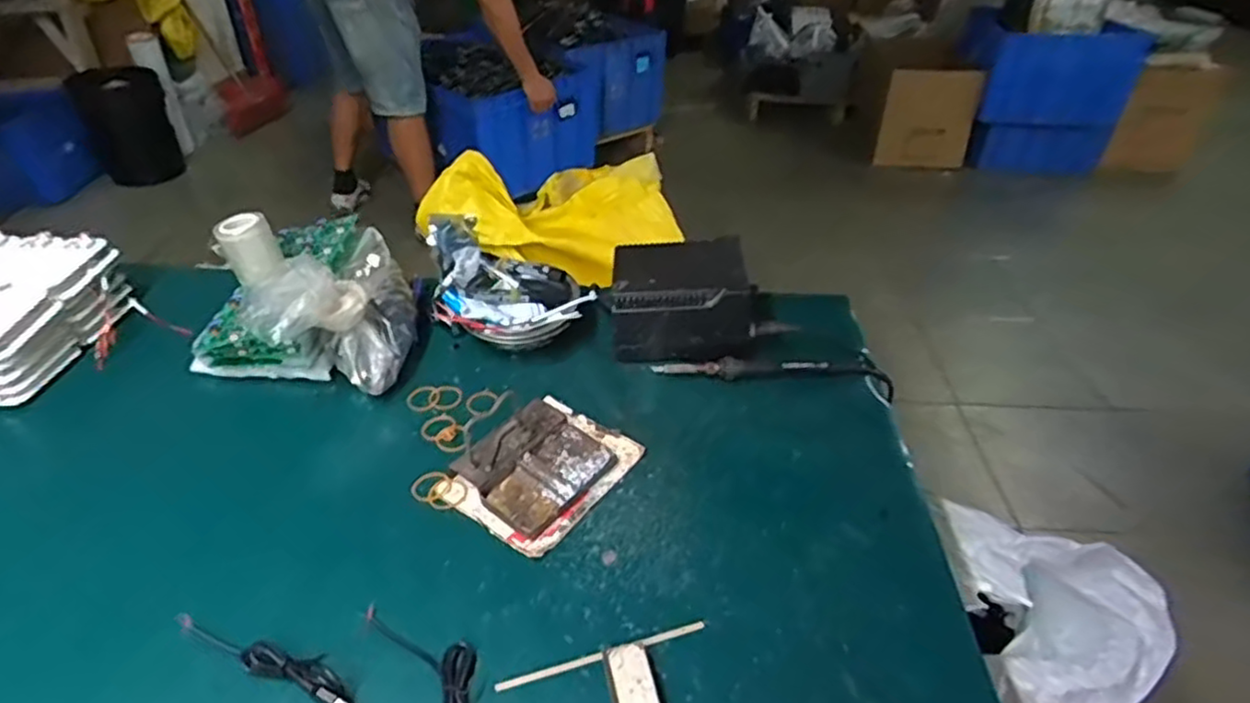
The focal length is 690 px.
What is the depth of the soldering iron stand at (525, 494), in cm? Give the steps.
Opposite edges: (592, 419), (485, 528)
Real size ≈ 13.4 cm
Size in the image = √((592 − 485)² + (528 − 419)²) = 153 px
Distance from the camera = focal length × real size ÷ size in the image = 690 × 13.4 ÷ 153 = 60.4 cm
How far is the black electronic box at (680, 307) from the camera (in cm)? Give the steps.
Opposite edges: (607, 300), (753, 300)
Real size ≈ 15.6 cm
Size in the image = 753 − 607 = 146 px
Distance from the camera = focal length × real size ÷ size in the image = 690 × 15.6 ÷ 146 = 73.7 cm
